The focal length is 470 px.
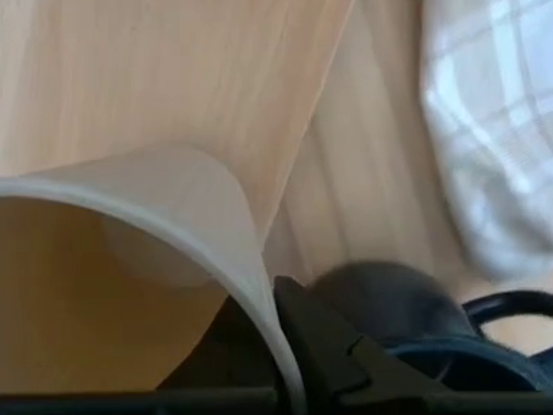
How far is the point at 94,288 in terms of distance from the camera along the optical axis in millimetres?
147

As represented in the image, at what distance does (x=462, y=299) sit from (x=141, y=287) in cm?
16.3

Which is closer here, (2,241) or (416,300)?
(2,241)

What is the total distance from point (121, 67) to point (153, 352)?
0.361 ft

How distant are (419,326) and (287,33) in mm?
121

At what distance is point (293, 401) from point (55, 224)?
0.323 ft

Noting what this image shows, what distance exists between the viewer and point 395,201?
0.753ft

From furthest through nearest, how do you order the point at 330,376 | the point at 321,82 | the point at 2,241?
the point at 321,82
the point at 2,241
the point at 330,376

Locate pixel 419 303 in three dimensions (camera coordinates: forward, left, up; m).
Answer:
(0.201, -0.060, -0.040)

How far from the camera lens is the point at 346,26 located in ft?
0.695

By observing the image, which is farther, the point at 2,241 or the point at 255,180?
the point at 255,180

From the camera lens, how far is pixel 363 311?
194mm

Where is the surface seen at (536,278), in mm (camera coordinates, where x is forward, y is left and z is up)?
(241, -128, -35)

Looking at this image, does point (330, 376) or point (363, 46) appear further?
point (363, 46)

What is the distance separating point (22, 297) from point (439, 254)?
0.188 meters

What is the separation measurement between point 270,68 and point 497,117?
103 mm

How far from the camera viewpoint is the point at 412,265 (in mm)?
237

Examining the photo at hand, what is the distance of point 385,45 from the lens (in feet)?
0.701

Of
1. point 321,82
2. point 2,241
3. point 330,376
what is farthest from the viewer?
point 321,82

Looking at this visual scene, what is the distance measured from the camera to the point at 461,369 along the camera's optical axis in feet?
0.518

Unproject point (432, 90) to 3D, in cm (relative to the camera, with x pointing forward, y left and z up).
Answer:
(20.9, -6.7, 5.1)

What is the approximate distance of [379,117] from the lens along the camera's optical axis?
8.66 inches

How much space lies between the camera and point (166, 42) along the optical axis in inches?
6.85
